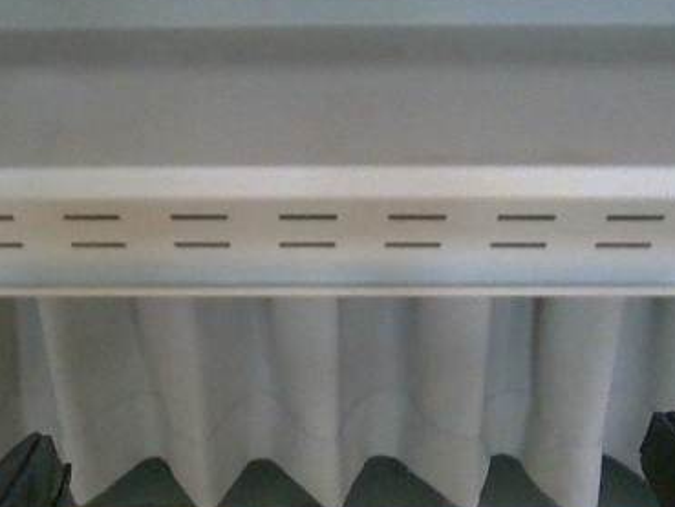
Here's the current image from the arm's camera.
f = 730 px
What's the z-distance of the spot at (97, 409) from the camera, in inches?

29.9 in

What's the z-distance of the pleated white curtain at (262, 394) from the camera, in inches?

31.2 in

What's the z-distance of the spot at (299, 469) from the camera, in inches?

30.6 in

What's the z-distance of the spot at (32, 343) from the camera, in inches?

28.8 in

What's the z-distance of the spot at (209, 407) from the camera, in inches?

29.6 in

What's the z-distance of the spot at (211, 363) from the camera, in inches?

29.1 in

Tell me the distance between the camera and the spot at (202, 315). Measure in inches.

27.5 in

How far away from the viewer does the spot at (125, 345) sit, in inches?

29.9 in

